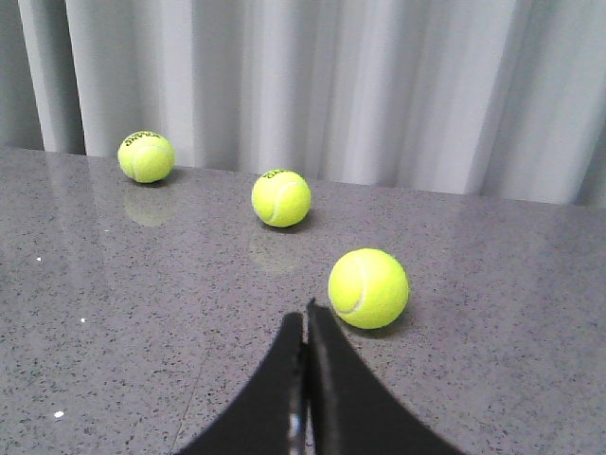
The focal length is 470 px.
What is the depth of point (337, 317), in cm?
41.1
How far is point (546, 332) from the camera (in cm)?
41.8
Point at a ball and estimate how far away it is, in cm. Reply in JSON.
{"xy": [366, 282], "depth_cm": 37.0}
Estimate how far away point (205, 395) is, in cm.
32.6
